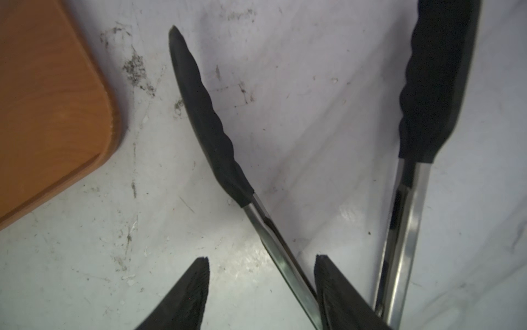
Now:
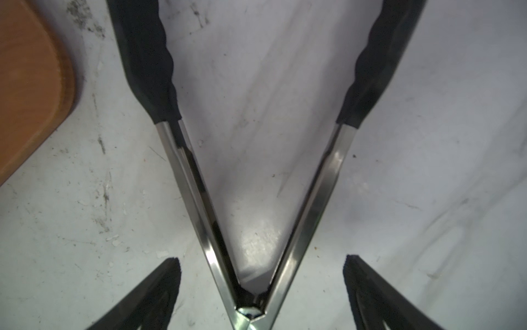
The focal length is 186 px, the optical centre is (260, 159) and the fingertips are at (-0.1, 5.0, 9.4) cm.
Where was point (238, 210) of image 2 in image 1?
[257, 267]
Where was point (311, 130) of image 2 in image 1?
[333, 205]
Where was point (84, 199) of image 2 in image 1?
[106, 237]
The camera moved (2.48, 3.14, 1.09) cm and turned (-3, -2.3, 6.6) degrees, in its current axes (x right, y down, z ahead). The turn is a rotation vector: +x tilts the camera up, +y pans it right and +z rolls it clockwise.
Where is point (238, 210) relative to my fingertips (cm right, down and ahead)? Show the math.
Same point in image 1: (257, 267)
Lens distortion: small, but non-square pixels can throw off triangulation
Estimated depth ~ 12.1 cm
Right of the camera ~ -1.4 cm
Down from the camera ~ 3.1 cm
From the fingertips = (right, down, depth) - fingertips = (-1.4, 3.1, 12.1) - (-0.1, 5.0, 9.4) = (-1.3, -1.9, 2.7) cm
Between the fingers? no
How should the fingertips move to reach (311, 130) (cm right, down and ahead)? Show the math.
Same point in image 1: (333, 205)
Lens distortion: small, but non-square pixels can throw off triangulation
Estimated depth ~ 10.8 cm
Right of the camera = (x - centre x) * depth / focal length = (311 - 260) * 10.8 / 186 = 3.0 cm
Down from the camera = (y - centre y) * depth / focal length = (130 - 159) * 10.8 / 186 = -1.7 cm
From the fingertips = (right, down, depth) - fingertips = (3.0, -1.7, 10.8) - (-0.1, 5.0, 9.4) = (3.1, -6.7, 1.4) cm
Between the fingers? no
